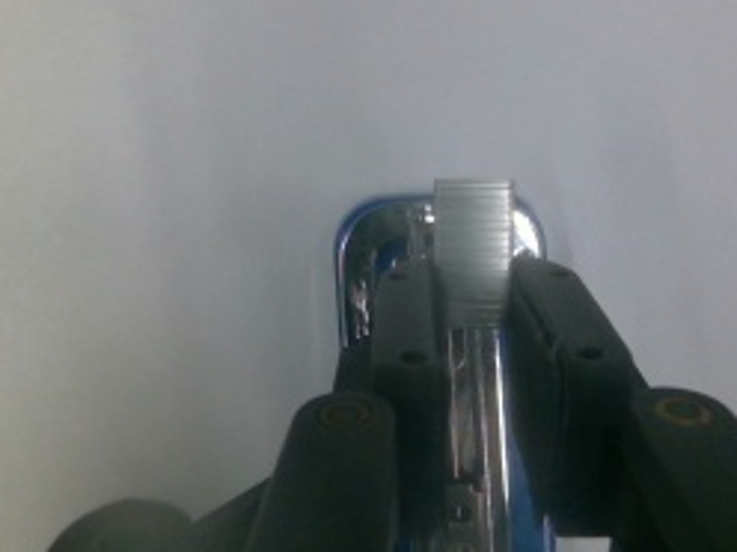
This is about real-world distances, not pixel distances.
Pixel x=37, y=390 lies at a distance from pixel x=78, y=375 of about 1.3 centimeters.
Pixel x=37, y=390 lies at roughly 19.3 centimeters from the camera.
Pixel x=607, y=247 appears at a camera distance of 17.9 centimeters.
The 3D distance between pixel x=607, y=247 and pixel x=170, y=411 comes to 13.3 centimeters.
